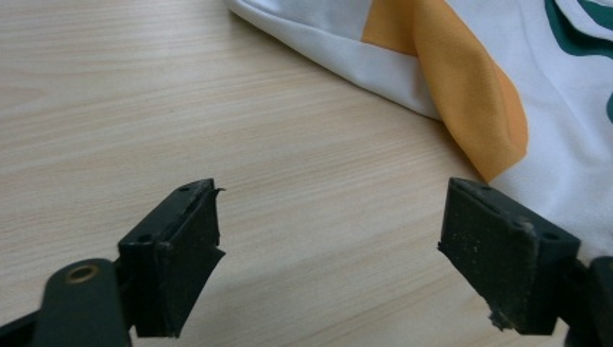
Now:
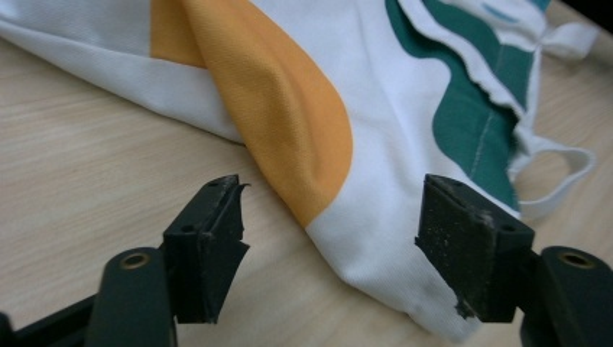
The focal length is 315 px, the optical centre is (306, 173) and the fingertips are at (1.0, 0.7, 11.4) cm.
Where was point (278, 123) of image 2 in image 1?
[477, 93]
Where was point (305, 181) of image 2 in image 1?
[502, 138]
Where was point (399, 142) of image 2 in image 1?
[571, 122]
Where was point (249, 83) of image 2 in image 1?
[456, 60]
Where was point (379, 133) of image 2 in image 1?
[551, 114]
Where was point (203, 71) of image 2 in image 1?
[399, 55]
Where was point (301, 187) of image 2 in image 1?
[497, 143]
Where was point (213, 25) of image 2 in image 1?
[436, 14]
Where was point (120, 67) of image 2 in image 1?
[340, 48]
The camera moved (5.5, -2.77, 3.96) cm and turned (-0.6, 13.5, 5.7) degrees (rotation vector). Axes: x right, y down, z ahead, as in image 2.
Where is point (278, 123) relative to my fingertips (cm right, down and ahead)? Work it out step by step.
Same point in image 1: (477, 93)
Lens distortion: small
Corrected for the turn = (477, 93) rotated by (0.6, -13.5, -5.7) degrees = (383, 85)
Shift in x = 383 − 278 = 105 px
Pixels from centre = 383 − 306 = 77 px
Depth = (focal length × move right − pixels from centre × move ahead) / shift = (315 × 5.5 − 77 × 3.96) / 105 = (1732.5 − 304.92) / 105 = 1427.58 / 105 = 13.6 cm
Right of the camera = (x − centre x) × depth / focal length = (278 − 306) × 13.6 / 315 = -1.2 cm
Down from the camera = (y − centre y) × depth / focal length = (123 − 173) × 13.6 / 315 = -2.2 cm
From the fingertips = (right, down, depth) − fingertips = (-1.2, -2.2, 13.6) − (1.0, 0.7, 11.4) = (-2.2, -2.9, 2.2) cm
Is that point where the fingertips would close? no
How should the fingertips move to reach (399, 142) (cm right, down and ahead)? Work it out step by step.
Same point in image 1: (571, 122)
Lens distortion: small
Corrected for the turn = (571, 122) rotated by (0.6, -13.5, -5.7) degrees = (459, 107)
Shift in x = 459 − 399 = 60 px
Pixels from centre = 459 − 306 = 153 px
Depth = (focal length × move right − pixels from centre × move ahead) / shift = (315 × 5.5 − 153 × 3.96) / 60 = (1732.5 − 605.88) / 60 = 1126.62 / 60 = 18.8 cm
Right of the camera = (x − centre x) × depth / focal length = (399 − 306) × 18.8 / 315 = 5.6 cm
Down from the camera = (y − centre y) × depth / focal length = (142 − 173) × 18.8 / 315 = -1.9 cm
From the fingertips = (right, down, depth) − fingertips = (5.6, -1.9, 18.8) − (1.0, 0.7, 11.4) = (4.6, -2.6, 7.4) cm
Is that point where the fingertips would close? no
